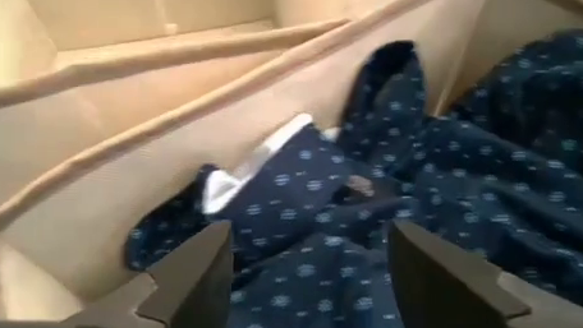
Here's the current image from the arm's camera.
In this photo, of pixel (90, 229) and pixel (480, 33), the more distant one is pixel (480, 33).
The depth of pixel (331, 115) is 239 mm.
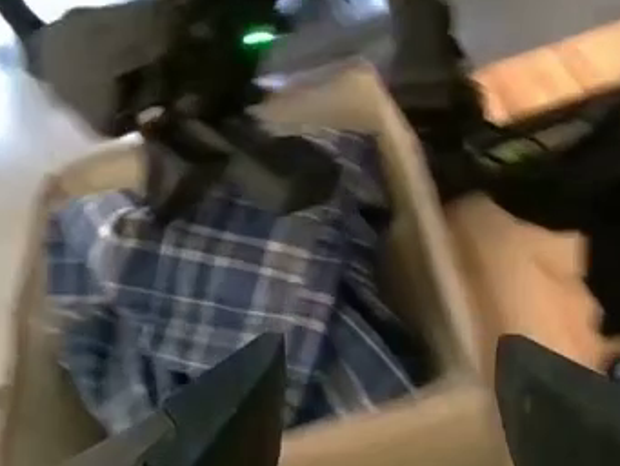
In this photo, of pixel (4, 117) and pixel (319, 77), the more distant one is pixel (4, 117).
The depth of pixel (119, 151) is 509 mm.
